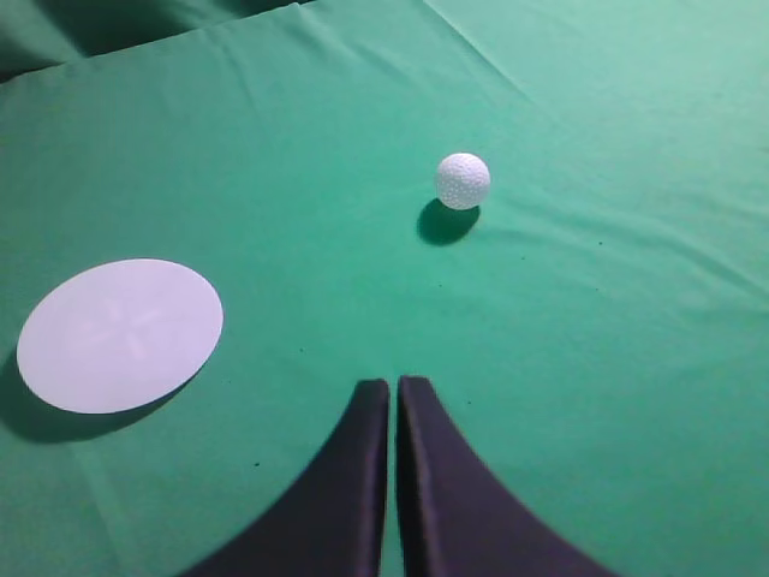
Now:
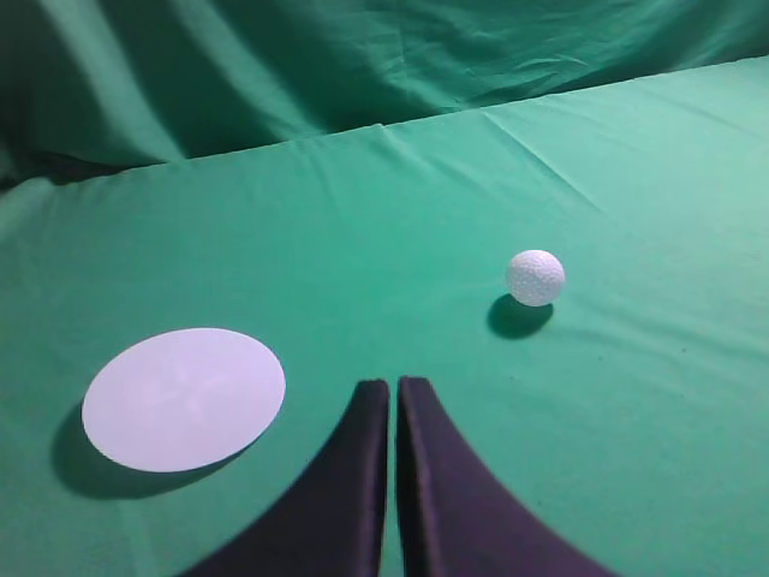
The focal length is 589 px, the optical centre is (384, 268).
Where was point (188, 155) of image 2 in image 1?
[86, 53]
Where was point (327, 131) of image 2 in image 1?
[239, 15]
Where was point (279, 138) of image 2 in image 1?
[186, 27]
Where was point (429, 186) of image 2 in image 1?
[353, 78]
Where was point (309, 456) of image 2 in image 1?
[252, 381]
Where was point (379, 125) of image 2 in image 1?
[295, 5]
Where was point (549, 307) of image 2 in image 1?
[476, 208]
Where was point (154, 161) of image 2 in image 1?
[48, 63]
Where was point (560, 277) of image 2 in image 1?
[485, 180]
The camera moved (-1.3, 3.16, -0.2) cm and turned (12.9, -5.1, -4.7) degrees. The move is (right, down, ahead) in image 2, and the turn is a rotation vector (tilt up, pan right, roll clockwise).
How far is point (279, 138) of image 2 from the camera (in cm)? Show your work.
Same point in image 1: (186, 27)
Lens distortion: small
Without the rotation = (186, 27) rotated by (-12.9, 5.1, 4.7) degrees = (267, 163)
Disparity in y = 163 − 138 = 25 px
Pixels from centre = 163 − 268 = -105 px
Depth = (focal length × move down − pixels from centre × move ahead) / disparity = (589 × 3.16 − (-105) × (-0.2)) / 25 = (1861.24 − 21) / 25 = 1840.24 / 25 = 73.6 cm
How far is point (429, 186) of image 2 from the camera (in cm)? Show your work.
Same point in image 1: (353, 78)
Lens distortion: small
Without the rotation = (353, 78) rotated by (-12.9, 5.1, 4.7) degrees = (416, 217)
Disparity in y = 217 − 186 = 31 px
Pixels from centre = 217 − 268 = -51 px
Depth = (focal length × move down − pixels from centre × move ahead) / disparity = (589 × 3.16 − (-51) × (-0.2)) / 31 = (1861.24 − 10.2) / 31 = 1851.04 / 31 = 59.7 cm
